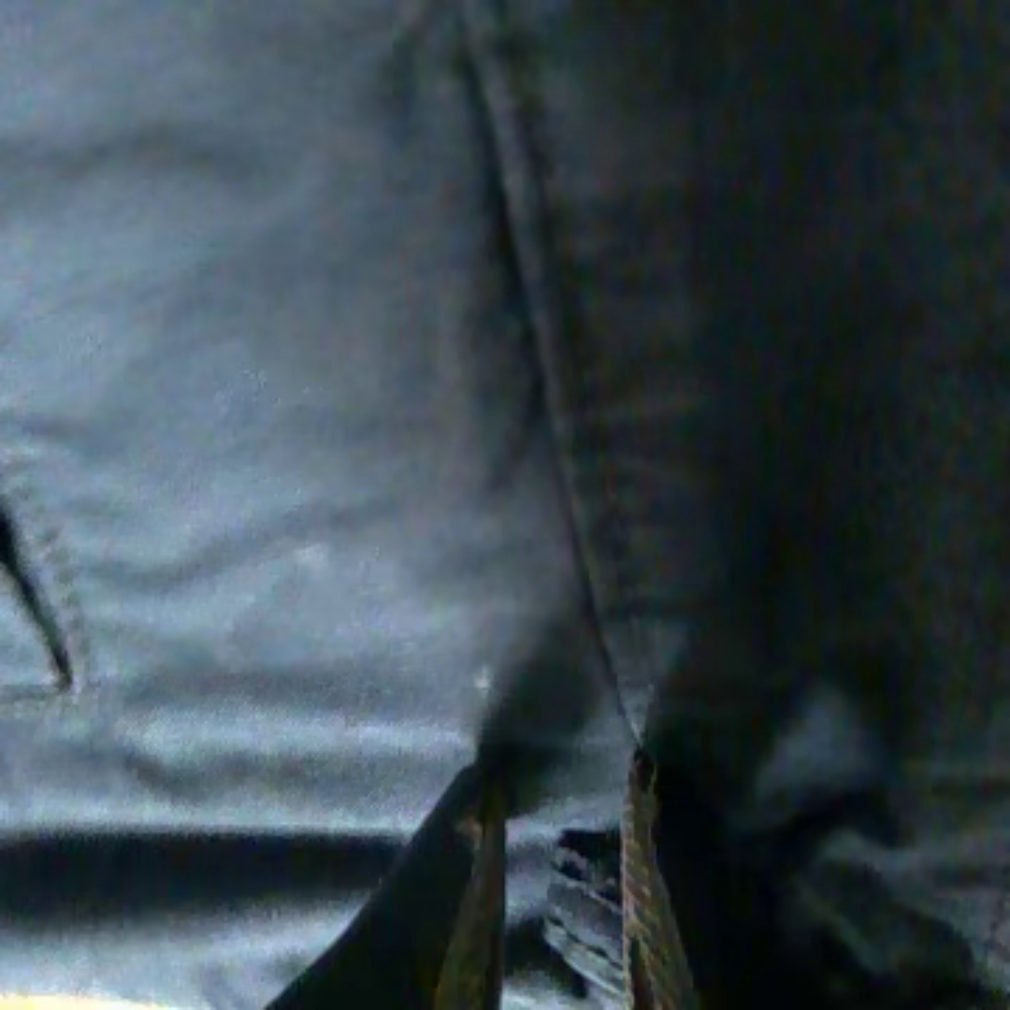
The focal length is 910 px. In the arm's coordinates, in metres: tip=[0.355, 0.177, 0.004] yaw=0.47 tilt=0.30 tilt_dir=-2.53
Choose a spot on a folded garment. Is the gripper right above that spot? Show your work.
Folded garment: at (237, 422)
Going straight down, the gripper lands at: (589, 767)
Gap right in the image ≈ -0.042 m
Gap up in the image ≈ 0.037 m
Image right, in the arm's axes = (cos(yaw), sin(yaw)) = (cos(0.47), sin(0.47)) = (0.892, 0.453)
Image up, in the arm's axes = (-sin(yaw), cos(yaw)) = (-0.453, 0.892)
Move = gap right · image right + gap up · image up = -0.042 · (0.892, 0.453) + 0.037 · (-0.453, 0.892) = (-0.054, 0.014) m
Goal = tip + move = (0.355, 0.177) + (-0.054, 0.014) = (0.301, 0.191) m
Distance to move = √((-0.054)² + 0.014²) = 0.056 m
Lined up (within 0.02 m)? 0.056 ≥ 0.02, so no
